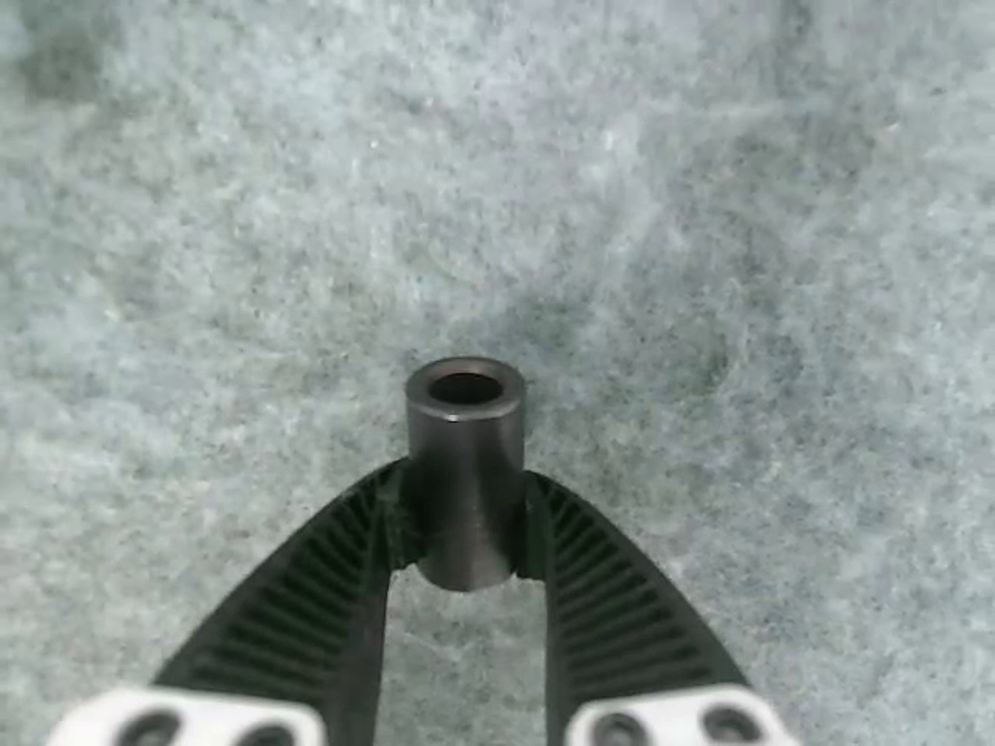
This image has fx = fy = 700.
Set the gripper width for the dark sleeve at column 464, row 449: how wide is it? Roughly 18 millimetres.
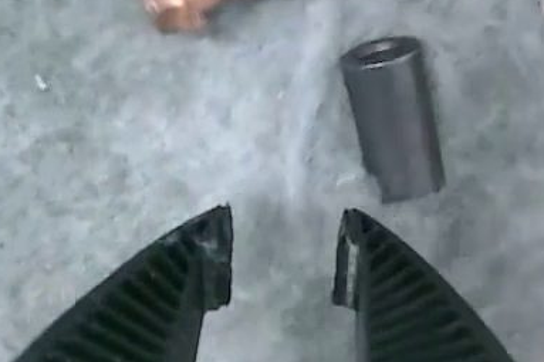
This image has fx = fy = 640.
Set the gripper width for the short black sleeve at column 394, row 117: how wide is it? Roughly 18 millimetres.
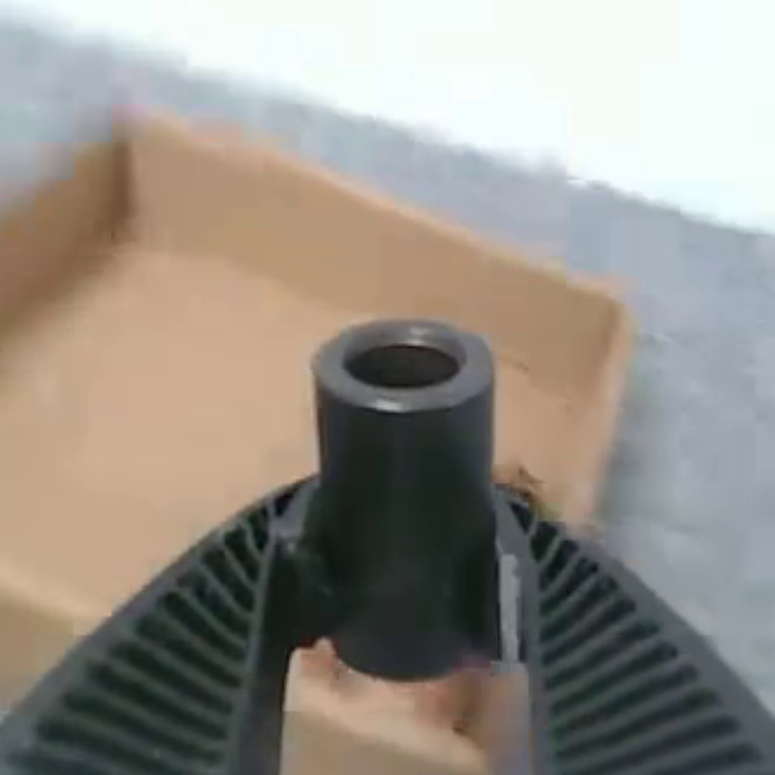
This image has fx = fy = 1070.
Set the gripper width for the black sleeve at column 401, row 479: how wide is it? Roughly 19 millimetres.
